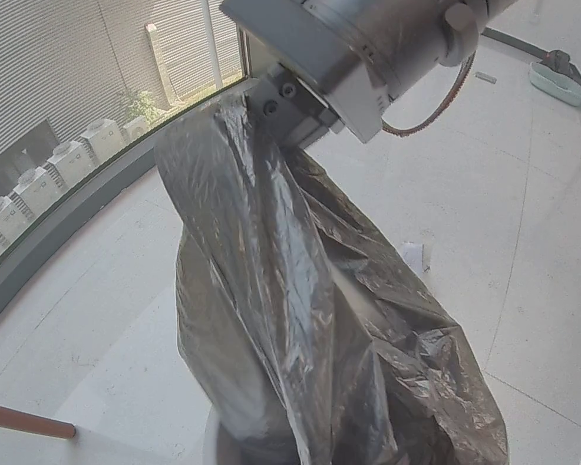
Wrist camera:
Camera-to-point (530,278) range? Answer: ~22.0 inches
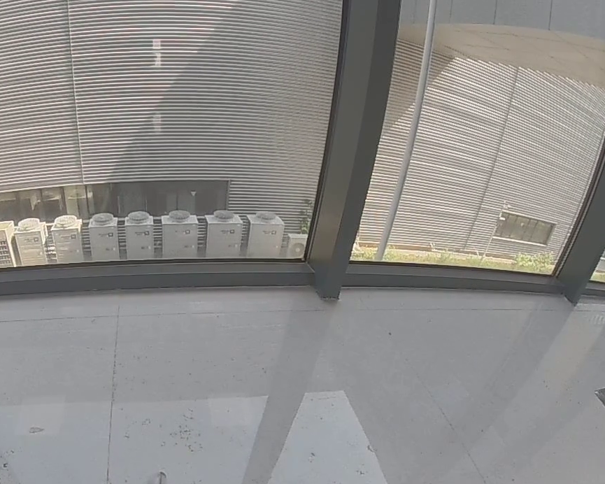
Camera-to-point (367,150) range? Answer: ~41.7 inches
